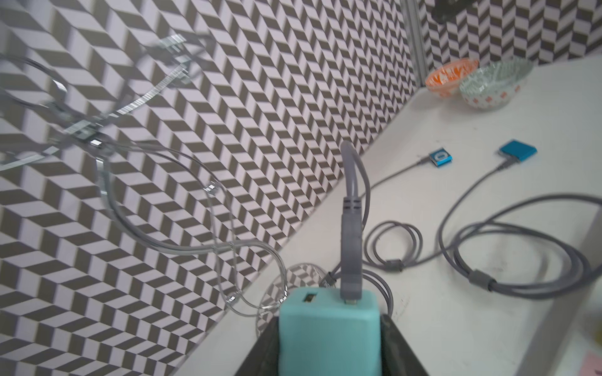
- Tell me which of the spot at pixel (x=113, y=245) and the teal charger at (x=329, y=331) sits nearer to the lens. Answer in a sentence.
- When the spot at pixel (x=113, y=245) and the teal charger at (x=329, y=331) are compared by distance to the camera, the closer is the teal charger at (x=329, y=331).
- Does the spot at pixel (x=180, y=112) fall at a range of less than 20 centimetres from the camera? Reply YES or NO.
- NO
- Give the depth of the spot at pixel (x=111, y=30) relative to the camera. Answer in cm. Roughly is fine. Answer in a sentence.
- The camera sees the spot at pixel (x=111, y=30) at a depth of 28 centimetres.
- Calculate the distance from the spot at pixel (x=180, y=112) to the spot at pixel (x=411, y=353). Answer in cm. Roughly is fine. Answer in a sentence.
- In the real scene, the spot at pixel (x=180, y=112) and the spot at pixel (x=411, y=353) are separated by 41 centimetres, point to point.
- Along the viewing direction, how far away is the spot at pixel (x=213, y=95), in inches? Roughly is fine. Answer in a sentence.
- Seen from the camera, the spot at pixel (x=213, y=95) lies at a depth of 14 inches.
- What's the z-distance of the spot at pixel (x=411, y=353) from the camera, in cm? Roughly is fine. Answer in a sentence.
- Relative to the camera, the spot at pixel (x=411, y=353) sits at a depth of 7 centimetres.
